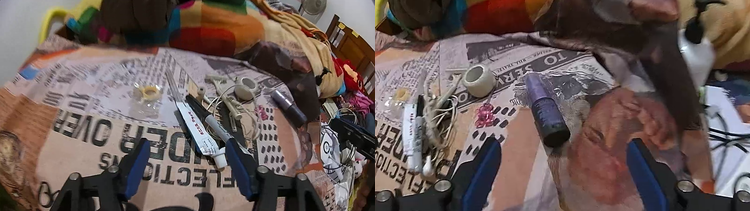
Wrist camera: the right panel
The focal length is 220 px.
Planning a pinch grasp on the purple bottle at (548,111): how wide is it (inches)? 1.0
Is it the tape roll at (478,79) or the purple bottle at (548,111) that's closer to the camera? purple bottle
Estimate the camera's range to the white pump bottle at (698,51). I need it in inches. 8.4
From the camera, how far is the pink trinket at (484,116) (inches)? 9.2
